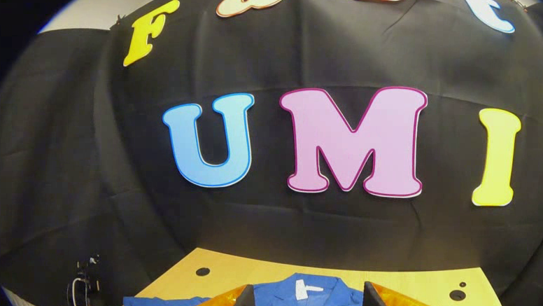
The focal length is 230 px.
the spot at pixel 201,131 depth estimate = 685 millimeters
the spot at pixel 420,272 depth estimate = 520 millimeters
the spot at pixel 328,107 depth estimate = 544 millimeters
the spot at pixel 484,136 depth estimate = 388 millimeters
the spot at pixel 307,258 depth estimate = 665 millimeters
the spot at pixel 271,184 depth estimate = 647 millimeters
